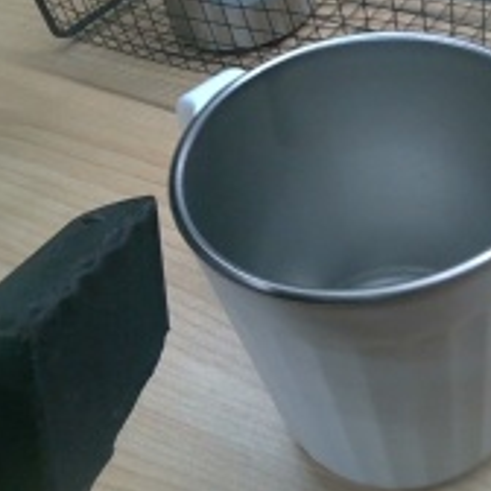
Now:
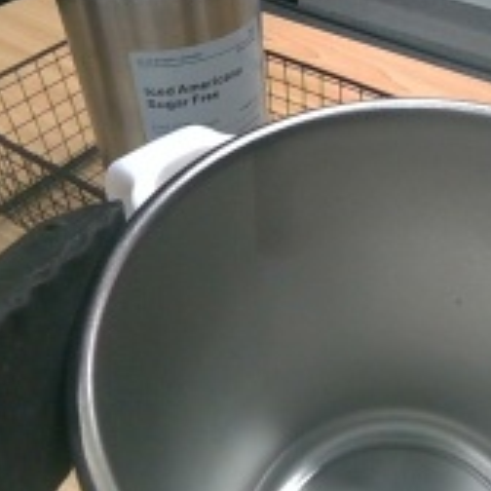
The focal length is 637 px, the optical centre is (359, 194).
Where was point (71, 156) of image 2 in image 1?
out of view
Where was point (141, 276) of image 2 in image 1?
on the gripper
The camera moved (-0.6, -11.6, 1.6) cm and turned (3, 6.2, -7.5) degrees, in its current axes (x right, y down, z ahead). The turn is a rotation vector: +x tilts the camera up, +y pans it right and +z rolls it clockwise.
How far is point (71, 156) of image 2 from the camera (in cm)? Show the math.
In image 1: out of view, so can't triangulate
Depth ≈ 41.5 cm
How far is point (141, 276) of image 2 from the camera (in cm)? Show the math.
In image 1: it moves with the camera, so can't triangulate
Depth ≈ 7.9 cm
